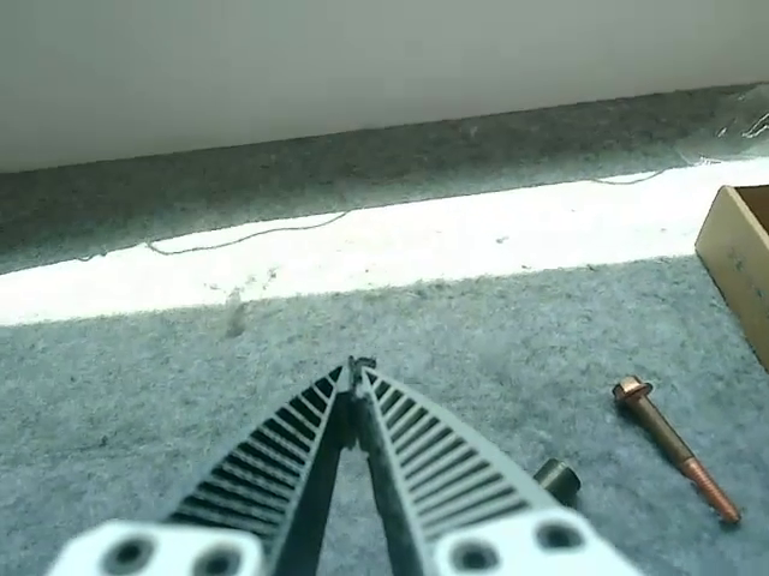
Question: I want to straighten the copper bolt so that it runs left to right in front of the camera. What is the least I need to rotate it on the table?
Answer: 62 deg

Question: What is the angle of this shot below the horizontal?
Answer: 46 deg

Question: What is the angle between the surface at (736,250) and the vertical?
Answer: 1 deg

